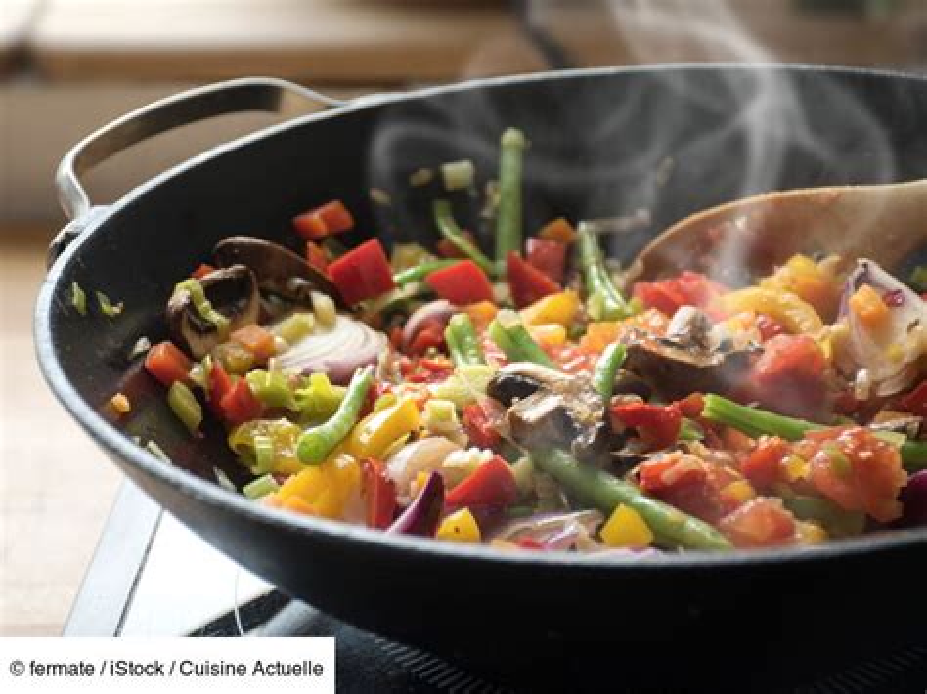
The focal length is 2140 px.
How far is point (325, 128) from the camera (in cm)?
71.6
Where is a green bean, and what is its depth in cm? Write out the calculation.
Position in the image: (630, 497)
Opposite edges: (532, 454), (730, 548)
Size in pixels = √((730 − 532)² + (548 − 454)²) = 219 px
Actual size ≈ 5.8 cm
Depth = focal length × actual size ÷ size in pixels = 2140 × 5.8 ÷ 219 = 56.7 cm
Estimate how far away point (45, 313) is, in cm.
56.7
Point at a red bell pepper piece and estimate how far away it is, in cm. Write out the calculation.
Position in the image: (679, 292)
Opposite edges: (634, 296), (726, 288)
Size in pixels = √((726 − 634)² + (296 − 288)²) = 92 px
Actual size ≈ 3.0 cm
Depth = focal length × actual size ÷ size in pixels = 2140 × 3.0 ÷ 92 = 69.8 cm
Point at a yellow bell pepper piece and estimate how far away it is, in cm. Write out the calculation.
Position in the image: (775, 307)
Opposite edges: (722, 296), (822, 323)
Size in pixels = √((822 − 722)² + (323 − 296)²) = 104 px
Actual size ≈ 3.3 cm
Depth = focal length × actual size ÷ size in pixels = 2140 × 3.3 ÷ 104 = 67.9 cm
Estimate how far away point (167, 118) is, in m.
0.67
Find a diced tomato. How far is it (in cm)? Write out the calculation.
Position in the image: (857, 470)
Opposite edges: (808, 434), (900, 505)
Size in pixels = √((900 − 808)² + (505 − 434)²) = 116 px
Actual size ≈ 3.1 cm
Depth = focal length × actual size ÷ size in pixels = 2140 × 3.1 ÷ 116 = 57.2 cm
